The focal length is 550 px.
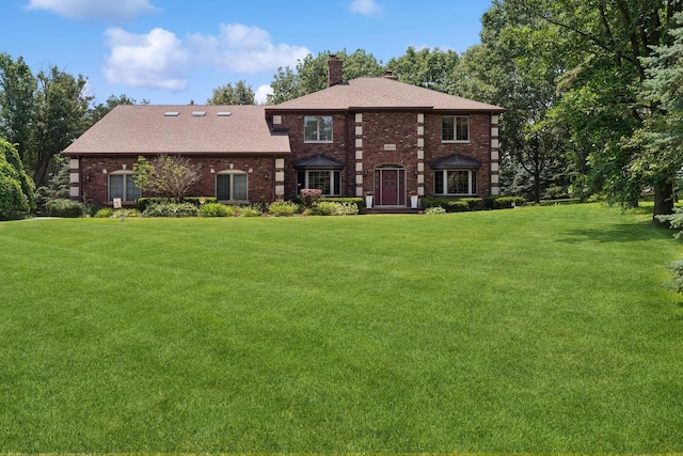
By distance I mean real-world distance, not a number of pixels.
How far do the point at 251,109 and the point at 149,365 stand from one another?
101 feet

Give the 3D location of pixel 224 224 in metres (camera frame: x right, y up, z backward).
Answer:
(-3.91, 0.11, -18.38)

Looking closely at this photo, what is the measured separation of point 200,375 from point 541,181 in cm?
4225

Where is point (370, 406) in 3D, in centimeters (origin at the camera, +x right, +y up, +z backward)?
(28, -170, -523)

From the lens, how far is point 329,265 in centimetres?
1084

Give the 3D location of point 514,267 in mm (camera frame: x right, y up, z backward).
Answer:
(3306, -753, -10461)

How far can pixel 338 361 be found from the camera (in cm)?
618

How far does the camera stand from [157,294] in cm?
876

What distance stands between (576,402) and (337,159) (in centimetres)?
2709

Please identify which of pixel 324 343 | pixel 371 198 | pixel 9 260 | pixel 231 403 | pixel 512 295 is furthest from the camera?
pixel 371 198

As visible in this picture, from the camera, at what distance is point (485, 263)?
10.9 metres

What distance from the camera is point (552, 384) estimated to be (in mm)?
5582

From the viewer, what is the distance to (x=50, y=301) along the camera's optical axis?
27.5ft

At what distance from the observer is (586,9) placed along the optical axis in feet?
59.1

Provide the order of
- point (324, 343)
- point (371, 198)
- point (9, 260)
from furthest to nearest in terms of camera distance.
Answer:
point (371, 198) > point (9, 260) > point (324, 343)

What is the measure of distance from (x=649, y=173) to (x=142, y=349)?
1279 cm

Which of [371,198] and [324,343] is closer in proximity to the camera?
[324,343]

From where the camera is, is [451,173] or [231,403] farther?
[451,173]

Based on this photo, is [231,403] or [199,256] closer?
[231,403]

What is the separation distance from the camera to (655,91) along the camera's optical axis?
7.66 meters

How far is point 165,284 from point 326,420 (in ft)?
17.2

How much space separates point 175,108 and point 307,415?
110ft

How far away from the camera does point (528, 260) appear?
11.2m
